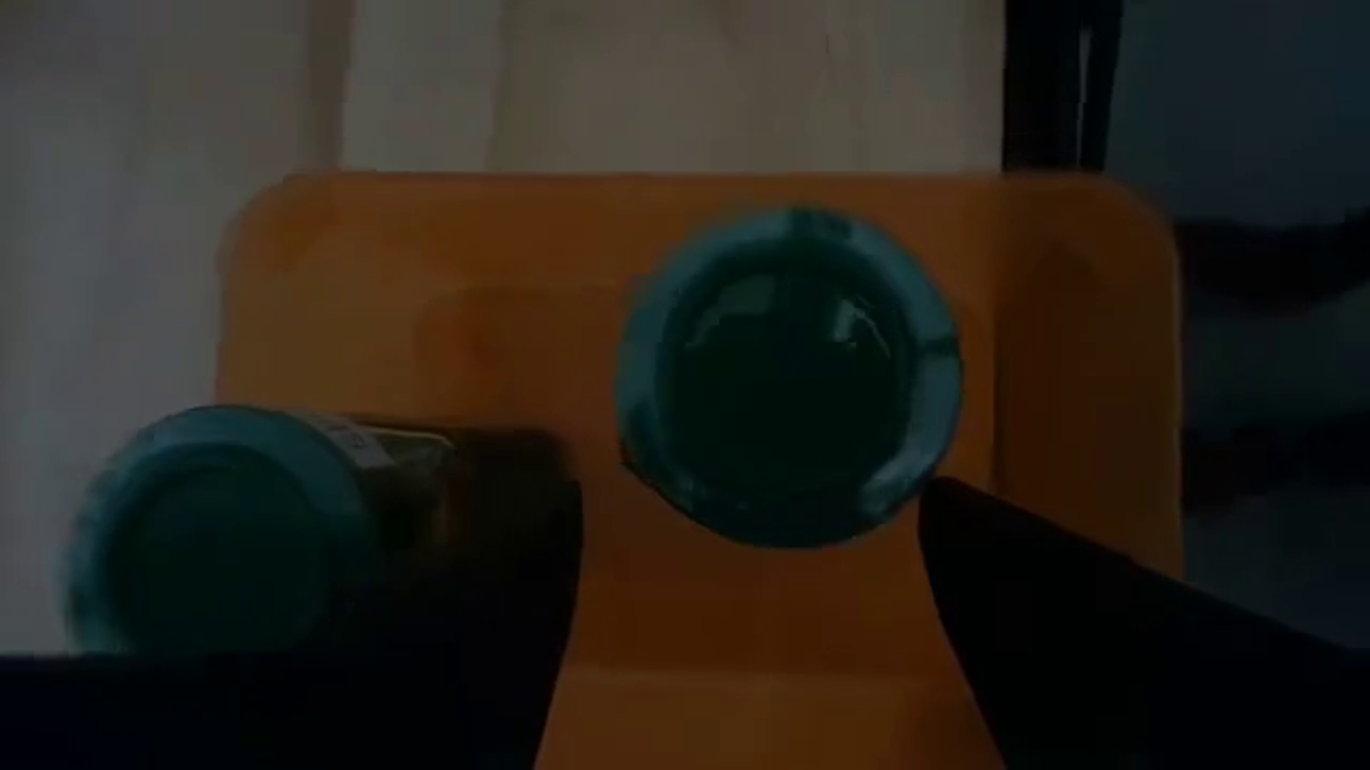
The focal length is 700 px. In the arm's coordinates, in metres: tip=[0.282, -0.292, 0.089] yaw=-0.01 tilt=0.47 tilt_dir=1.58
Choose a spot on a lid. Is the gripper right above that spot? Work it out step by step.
Lid: at (225, 537)
Where the gripper would land: (753, 512)
Error right in the picture ≈ -0.074 m
Error up in the picture ≈ -0.002 m
Picture right, in the arm's axes = (cos(yaw), sin(yaw)) = (cos(-0.01), sin(-0.01)) = (1.000, -0.010)
Picture up, in the arm's axes = (-sin(yaw), cos(yaw)) = (0.010, 1.000)
Move = error right × picture right + error up × picture up = -0.074 × (1.000, -0.010) + (-0.002) × (0.010, 1.000) = (-0.074, -0.001) m
Goal = tip + move = (0.282, -0.292) + (-0.074, -0.001) = (0.208, -0.293) m
Length of the move = √((-0.074)² + (-0.001)²) = 0.074 m
Lined up (within 0.02 m)? 0.074 ≥ 0.02, so no
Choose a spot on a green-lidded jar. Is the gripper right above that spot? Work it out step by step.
Green-lidded jar: at (786, 386)
Where the gripper would land: (753, 512)
Error right in the picture ≈ 0.004 m
Error up in the picture ≈ 0.018 m
Picture right, in the arm's axes = (cos(yaw), sin(yaw)) = (cos(-0.01), sin(-0.01)) = (1.000, -0.010)
Picture up, in the arm's axes = (-sin(yaw), cos(yaw)) = (0.010, 1.000)
Move = error right × picture right + error up × picture up = 0.004 × (1.000, -0.010) + 0.018 × (0.010, 1.000) = (0.004, 0.018) m
Goal = tip + move = (0.282, -0.292) + (0.004, 0.018) = (0.286, -0.274) m
Length of the move = √(0.004² + 0.018²) = 0.018 m
Lined up (within 0.02 m)? 0.018 < 0.02, so yes
